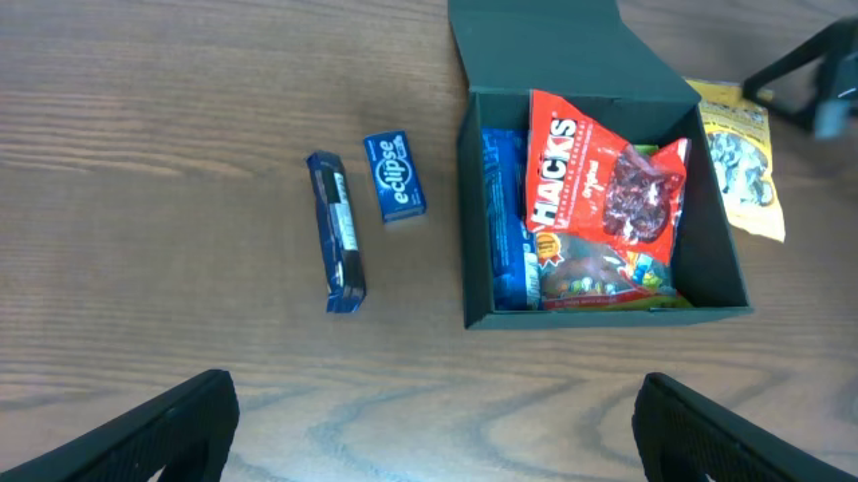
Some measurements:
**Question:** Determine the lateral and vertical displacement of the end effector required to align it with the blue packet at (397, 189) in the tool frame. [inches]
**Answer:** 1.2 inches left, 2.1 inches down

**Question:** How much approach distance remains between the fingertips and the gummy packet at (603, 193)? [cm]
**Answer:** 25.8 centimeters

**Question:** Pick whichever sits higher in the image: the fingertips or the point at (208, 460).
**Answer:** the fingertips

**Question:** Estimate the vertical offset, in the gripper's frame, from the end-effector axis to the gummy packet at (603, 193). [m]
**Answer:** 0.046 meters down

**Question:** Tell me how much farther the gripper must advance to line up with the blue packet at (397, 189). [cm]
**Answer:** 28.6 centimeters

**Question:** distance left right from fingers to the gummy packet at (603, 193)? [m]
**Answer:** 0.137 meters right

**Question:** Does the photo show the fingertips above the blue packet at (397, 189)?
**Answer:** no

